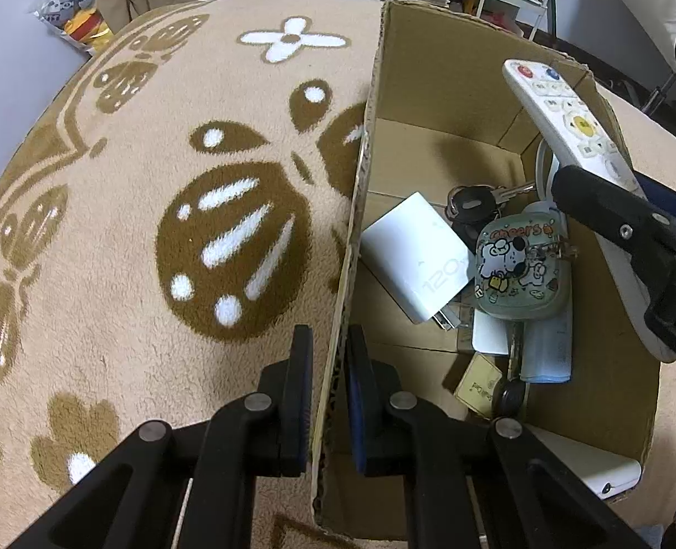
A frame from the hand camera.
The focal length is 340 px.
Operator: Is the separation between point <69, 326> and the camera under 10 centimeters? Yes or no?
Robot: no
Operator: I'd like the distance from the camera to point <500, 293>.
Robot: 16.0 centimeters
Operator: What distance is point <238, 256> from the camera at?
Robot: 20.9 centimeters
Operator: How far is point <66, 367> from me, looking through this camera?
Robot: 18.3 centimeters
